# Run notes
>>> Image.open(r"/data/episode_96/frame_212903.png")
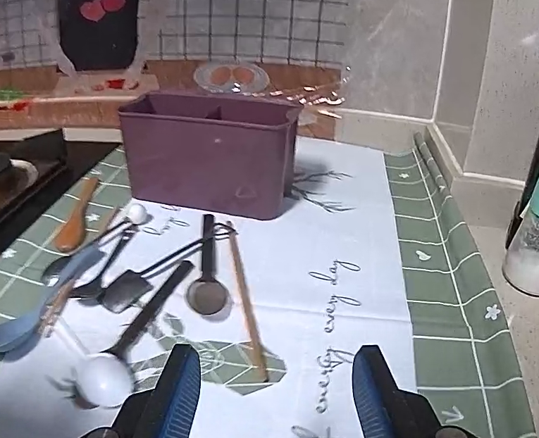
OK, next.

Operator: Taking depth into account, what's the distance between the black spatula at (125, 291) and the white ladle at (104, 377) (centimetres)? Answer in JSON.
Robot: {"answer_cm": 9.8}
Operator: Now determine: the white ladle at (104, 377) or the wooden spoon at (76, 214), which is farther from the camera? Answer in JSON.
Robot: {"answer": "wooden spoon"}
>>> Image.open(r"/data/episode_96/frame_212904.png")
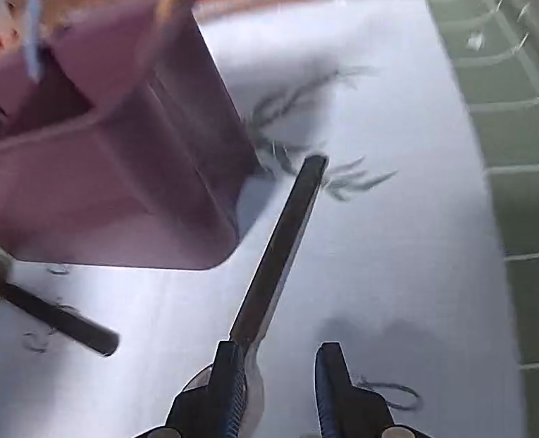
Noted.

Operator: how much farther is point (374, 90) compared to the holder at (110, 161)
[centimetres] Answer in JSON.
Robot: {"answer_cm": 10.4}
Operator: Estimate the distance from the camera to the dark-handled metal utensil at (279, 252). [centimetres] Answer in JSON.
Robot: {"answer_cm": 20.0}
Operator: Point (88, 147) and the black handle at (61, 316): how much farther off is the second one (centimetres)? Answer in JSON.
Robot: {"answer_cm": 8.3}
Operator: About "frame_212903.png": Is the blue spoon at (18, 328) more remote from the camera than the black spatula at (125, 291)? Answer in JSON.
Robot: {"answer": false}
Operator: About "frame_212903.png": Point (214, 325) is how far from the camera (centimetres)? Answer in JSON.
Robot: {"answer_cm": 31.9}
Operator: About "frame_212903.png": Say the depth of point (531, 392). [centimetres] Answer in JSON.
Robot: {"answer_cm": 25.9}
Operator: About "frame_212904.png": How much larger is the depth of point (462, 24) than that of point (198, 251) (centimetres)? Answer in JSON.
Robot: {"answer_cm": 6.8}
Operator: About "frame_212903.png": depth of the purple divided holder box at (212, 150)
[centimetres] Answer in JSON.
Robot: {"answer_cm": 42.8}
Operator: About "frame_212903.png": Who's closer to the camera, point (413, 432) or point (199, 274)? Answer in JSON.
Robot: {"answer": "point (413, 432)"}
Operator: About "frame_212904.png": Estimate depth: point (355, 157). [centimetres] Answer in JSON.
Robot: {"answer_cm": 22.3}
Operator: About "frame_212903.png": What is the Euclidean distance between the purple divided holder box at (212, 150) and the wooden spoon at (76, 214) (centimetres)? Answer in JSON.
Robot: {"answer_cm": 16.8}
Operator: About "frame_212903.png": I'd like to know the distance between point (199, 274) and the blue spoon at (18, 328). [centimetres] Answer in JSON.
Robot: {"answer_cm": 16.2}
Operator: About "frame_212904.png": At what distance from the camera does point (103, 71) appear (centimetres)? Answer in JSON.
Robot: {"answer_cm": 20.4}
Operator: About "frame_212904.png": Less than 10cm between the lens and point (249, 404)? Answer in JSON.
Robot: {"answer": false}
